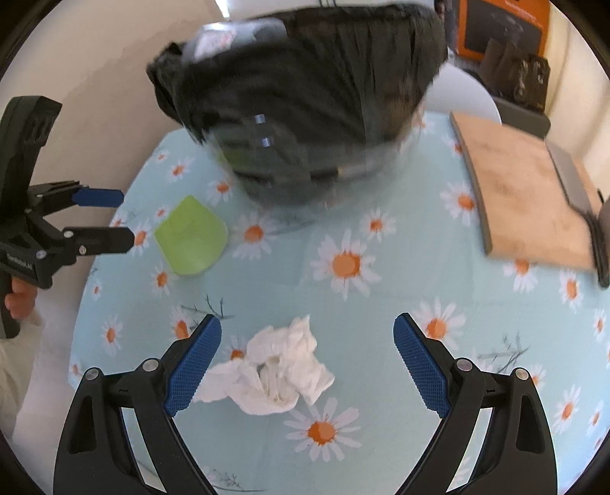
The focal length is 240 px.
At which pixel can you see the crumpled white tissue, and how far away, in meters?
(276, 369), 0.156 meters

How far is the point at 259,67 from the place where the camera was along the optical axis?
8.5 centimetres

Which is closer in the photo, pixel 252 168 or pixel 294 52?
pixel 294 52

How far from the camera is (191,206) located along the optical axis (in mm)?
247

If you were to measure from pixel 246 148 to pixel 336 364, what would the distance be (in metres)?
0.181

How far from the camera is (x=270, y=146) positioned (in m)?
0.137

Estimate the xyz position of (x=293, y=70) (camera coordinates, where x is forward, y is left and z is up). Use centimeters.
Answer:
(8.8, 0.5, 8.9)

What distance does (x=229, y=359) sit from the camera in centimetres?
19.8

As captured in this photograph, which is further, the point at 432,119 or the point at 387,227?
the point at 432,119

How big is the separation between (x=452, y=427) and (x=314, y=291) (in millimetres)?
175

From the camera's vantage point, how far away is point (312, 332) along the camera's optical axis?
0.645ft

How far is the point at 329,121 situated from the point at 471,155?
23.3cm

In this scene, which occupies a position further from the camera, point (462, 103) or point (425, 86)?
point (462, 103)

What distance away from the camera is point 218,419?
6.83 inches

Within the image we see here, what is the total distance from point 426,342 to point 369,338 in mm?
108

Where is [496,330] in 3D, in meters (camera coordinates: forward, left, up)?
(0.157, -0.182, -0.073)

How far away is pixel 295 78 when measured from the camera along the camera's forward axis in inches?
3.64

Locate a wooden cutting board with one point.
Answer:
(525, 190)

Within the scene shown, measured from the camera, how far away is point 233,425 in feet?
0.554

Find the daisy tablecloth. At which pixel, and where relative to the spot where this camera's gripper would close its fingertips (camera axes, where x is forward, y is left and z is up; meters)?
[381,324], offset (0.059, -0.065, -0.024)
